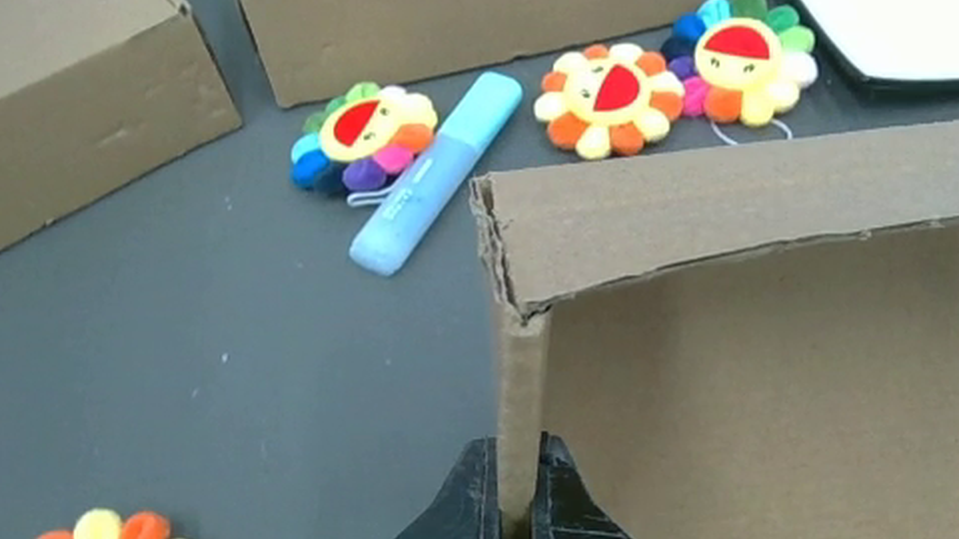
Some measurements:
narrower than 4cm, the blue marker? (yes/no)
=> Yes.
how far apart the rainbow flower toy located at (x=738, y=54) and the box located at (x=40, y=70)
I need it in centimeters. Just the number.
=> 30.6
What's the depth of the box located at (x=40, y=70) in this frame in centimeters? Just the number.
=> 32.3
